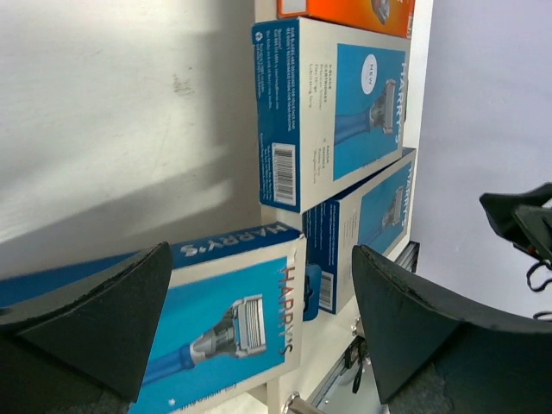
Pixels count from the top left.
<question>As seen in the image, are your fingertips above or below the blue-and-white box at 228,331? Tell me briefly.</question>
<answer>The fingertips appear above the blue-and-white box at 228,331 in the image.</answer>
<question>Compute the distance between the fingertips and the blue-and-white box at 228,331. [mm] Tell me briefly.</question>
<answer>100 mm.</answer>
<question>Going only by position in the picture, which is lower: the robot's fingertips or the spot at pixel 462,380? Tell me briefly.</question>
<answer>In the picture, the spot at pixel 462,380 appears lower than the robot's fingertips.</answer>
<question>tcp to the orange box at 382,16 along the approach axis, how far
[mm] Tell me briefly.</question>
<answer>209 mm in the pointing direction.</answer>
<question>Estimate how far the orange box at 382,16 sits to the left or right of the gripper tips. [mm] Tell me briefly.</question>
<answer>For the orange box at 382,16: 88 mm right.</answer>
